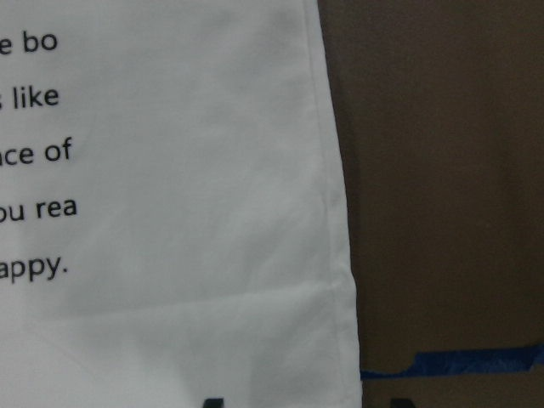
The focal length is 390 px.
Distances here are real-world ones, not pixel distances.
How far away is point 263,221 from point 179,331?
5.5cm

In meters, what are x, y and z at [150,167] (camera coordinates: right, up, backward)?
(-0.049, 0.014, -0.156)

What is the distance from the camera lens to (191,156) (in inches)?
6.16

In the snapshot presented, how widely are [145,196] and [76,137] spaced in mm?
36

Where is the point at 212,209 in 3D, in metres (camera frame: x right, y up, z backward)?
(-0.024, -0.003, -0.156)

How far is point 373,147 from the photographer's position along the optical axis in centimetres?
15.9

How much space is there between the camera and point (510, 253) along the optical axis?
0.159m

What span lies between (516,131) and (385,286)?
0.271 ft

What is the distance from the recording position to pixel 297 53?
6.19 inches

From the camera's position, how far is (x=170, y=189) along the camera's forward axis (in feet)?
0.513

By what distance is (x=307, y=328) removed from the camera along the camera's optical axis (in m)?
0.156

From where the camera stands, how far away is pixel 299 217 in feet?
0.515

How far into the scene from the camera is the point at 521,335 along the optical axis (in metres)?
0.159

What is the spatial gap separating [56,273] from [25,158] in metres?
0.047

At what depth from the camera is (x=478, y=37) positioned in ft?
0.524

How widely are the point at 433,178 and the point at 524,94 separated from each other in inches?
2.00

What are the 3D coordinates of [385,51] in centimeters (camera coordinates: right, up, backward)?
(4.6, 6.1, -15.9)

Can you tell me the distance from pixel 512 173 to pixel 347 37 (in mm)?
87
